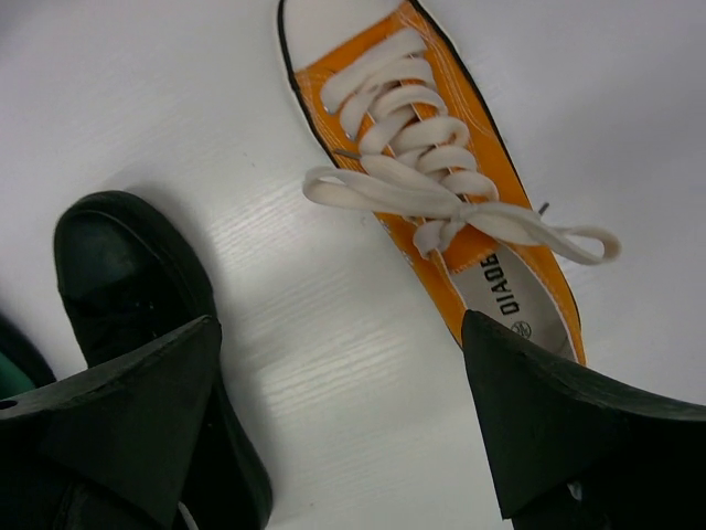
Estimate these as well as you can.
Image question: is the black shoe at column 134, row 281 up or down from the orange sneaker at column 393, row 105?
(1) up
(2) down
2
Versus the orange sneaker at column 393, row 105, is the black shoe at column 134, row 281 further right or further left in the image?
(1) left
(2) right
1
